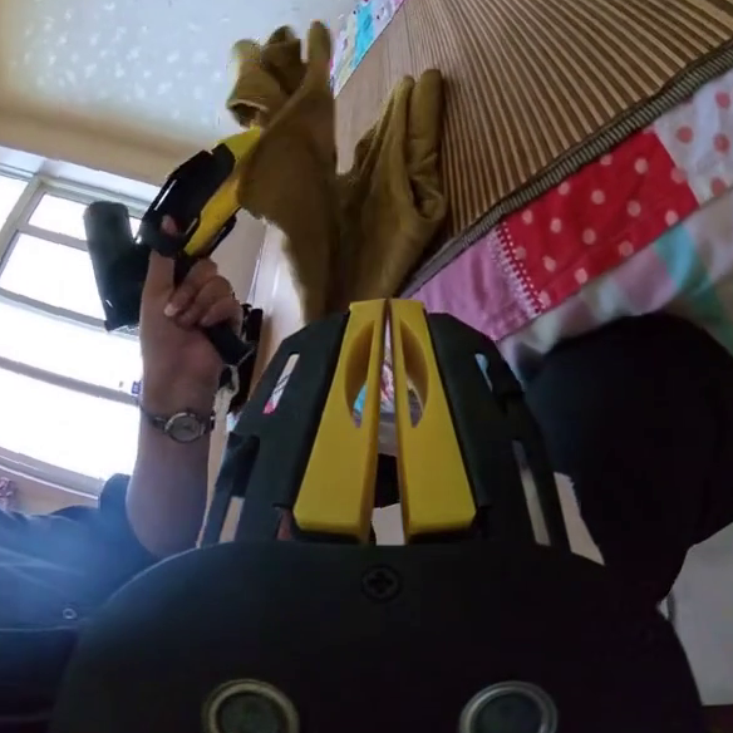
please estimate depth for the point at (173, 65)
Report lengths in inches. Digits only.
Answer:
49.7
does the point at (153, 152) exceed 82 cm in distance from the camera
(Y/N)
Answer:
Y
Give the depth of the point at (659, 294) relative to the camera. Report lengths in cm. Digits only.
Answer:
15.1
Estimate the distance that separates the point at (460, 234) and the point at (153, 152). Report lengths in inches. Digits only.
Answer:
97.6
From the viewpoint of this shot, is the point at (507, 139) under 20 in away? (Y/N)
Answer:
Y
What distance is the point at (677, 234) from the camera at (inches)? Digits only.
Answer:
5.0
